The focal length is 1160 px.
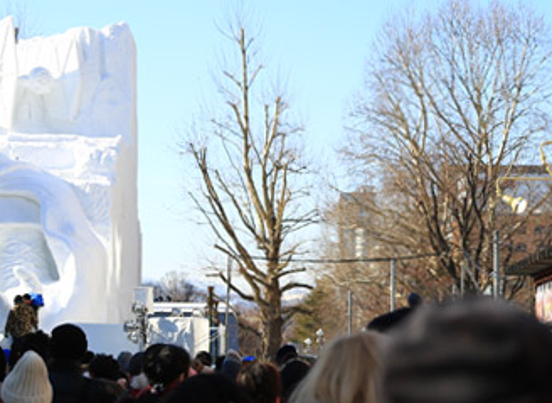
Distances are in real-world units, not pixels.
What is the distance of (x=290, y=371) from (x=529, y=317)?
505 centimetres

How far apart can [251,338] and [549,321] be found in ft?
198

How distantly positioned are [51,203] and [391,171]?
9112 mm

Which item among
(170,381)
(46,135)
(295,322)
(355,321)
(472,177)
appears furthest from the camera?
(295,322)

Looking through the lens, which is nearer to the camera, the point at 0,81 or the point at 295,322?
the point at 0,81

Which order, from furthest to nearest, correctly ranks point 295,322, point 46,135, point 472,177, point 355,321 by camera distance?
1. point 295,322
2. point 355,321
3. point 46,135
4. point 472,177

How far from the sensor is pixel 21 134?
34.9m

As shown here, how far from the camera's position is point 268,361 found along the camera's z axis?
19.7 ft

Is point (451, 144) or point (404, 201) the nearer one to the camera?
point (451, 144)

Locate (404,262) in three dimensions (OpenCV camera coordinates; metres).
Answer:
(4.19, 1.97, 37.53)

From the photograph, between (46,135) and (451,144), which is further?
(46,135)

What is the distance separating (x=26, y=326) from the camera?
15621 millimetres

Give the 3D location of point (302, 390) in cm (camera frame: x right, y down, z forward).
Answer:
(7, 51, 315)

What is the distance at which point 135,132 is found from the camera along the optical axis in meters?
36.6

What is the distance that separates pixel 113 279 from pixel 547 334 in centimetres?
2940

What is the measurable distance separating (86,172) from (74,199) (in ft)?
10.4

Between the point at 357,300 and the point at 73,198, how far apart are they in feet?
77.1

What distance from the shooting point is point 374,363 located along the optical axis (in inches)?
125

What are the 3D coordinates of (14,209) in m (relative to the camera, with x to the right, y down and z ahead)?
(-6.38, 0.21, 28.61)

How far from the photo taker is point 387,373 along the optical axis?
1480 millimetres

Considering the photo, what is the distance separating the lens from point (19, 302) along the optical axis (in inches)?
615

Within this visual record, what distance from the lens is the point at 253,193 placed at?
98.6 ft

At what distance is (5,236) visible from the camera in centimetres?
2813
